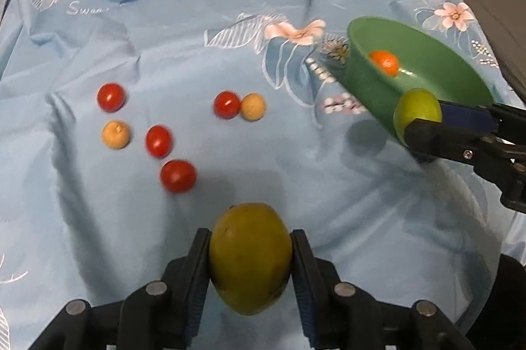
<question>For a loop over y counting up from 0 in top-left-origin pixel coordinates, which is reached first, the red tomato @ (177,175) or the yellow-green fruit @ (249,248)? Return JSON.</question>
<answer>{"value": "the red tomato"}</answer>
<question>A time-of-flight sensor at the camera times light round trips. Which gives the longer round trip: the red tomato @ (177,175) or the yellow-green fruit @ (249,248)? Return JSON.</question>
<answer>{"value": "the red tomato"}</answer>
